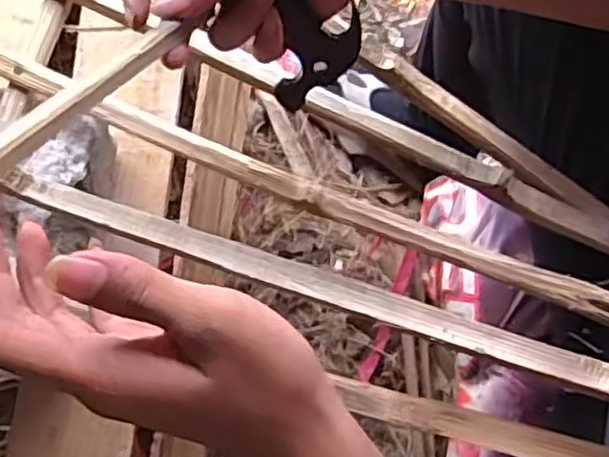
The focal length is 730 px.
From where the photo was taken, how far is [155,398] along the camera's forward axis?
0.263 meters

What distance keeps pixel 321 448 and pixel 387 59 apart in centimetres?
31.2

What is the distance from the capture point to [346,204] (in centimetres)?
46.7

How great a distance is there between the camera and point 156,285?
0.256 meters

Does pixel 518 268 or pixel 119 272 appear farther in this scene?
pixel 518 268

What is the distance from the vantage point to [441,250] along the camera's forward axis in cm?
46.3

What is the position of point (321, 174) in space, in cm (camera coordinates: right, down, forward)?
(2.2, -7.0, 95.1)

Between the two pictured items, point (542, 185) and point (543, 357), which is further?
point (542, 185)

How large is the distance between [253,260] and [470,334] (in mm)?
131

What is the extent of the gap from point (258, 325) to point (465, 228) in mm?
459

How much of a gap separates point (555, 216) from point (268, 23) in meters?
0.231

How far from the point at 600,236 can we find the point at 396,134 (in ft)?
0.497

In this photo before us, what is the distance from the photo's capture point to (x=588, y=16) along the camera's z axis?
0.430m

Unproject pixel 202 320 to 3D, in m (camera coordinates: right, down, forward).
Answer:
(-0.036, 0.032, 0.257)

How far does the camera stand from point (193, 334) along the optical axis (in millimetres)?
257

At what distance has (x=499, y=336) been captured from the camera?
40.1cm

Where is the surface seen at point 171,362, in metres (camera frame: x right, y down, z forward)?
(-0.047, 0.048, 0.262)

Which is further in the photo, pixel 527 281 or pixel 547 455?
pixel 527 281

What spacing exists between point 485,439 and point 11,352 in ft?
0.882

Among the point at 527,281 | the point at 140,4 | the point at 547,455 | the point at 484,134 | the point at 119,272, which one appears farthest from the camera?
the point at 484,134

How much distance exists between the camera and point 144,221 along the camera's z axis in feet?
1.465

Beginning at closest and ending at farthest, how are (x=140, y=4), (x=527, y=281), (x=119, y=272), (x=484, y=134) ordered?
1. (x=119, y=272)
2. (x=140, y=4)
3. (x=527, y=281)
4. (x=484, y=134)

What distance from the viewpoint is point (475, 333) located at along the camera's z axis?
40.2cm
